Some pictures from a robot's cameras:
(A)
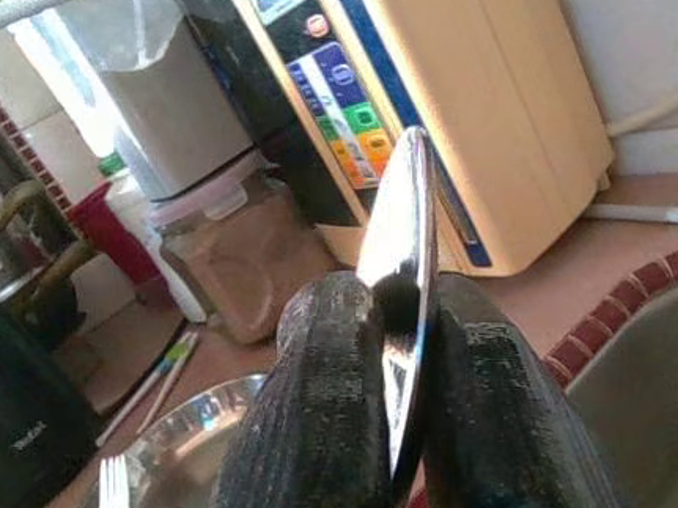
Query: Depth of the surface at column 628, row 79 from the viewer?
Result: 443 mm.
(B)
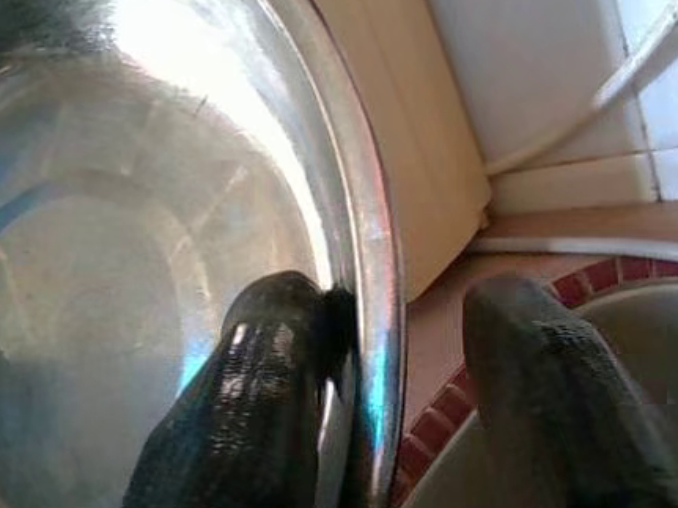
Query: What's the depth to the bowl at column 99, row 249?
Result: 142 mm.
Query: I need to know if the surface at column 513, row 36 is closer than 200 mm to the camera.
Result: No.
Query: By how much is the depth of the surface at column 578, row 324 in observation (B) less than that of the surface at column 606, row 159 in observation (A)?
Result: 389 mm.
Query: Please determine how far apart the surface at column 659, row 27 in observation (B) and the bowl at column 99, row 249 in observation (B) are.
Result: 347 mm.
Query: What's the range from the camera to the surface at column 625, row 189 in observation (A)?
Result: 467 mm.
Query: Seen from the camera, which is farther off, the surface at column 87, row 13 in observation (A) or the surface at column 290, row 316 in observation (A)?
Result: The surface at column 87, row 13 in observation (A).
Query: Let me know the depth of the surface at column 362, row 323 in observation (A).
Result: 72 mm.
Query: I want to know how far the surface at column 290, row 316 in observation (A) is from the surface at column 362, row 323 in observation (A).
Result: 14 mm.
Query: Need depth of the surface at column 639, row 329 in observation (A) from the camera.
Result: 360 mm.
